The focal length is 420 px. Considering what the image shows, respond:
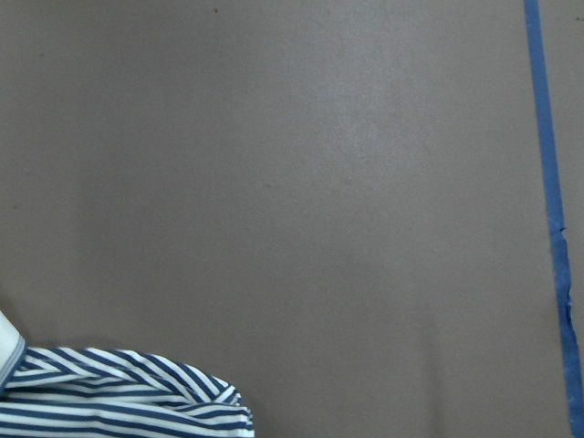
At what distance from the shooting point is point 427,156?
267 millimetres

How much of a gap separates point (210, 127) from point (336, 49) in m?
0.099

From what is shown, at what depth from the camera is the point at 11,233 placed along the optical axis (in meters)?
0.250

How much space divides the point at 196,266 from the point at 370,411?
5.04 inches

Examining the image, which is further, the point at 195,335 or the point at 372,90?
the point at 372,90

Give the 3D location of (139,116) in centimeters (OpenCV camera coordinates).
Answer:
(-9.8, -6.4, 26.7)

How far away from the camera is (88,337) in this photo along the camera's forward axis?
0.239 metres

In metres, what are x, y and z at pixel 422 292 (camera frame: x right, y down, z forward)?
(0.076, 0.044, 0.248)

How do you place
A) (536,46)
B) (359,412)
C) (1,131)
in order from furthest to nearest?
(536,46)
(1,131)
(359,412)

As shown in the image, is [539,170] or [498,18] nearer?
[539,170]

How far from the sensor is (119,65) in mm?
275

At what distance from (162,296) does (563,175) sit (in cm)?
25.7

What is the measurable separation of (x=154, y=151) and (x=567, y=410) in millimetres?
284

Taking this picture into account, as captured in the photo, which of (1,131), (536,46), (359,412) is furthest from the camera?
(536,46)

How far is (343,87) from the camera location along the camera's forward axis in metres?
0.275

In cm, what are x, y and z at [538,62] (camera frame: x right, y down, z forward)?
(16.5, -10.4, 28.2)

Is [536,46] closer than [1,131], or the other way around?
[1,131]

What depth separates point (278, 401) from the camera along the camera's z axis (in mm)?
234

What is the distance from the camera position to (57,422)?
219mm

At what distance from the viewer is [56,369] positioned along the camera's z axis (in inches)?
8.89

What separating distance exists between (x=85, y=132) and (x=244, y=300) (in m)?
0.145

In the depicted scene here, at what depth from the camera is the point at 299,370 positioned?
0.238 m
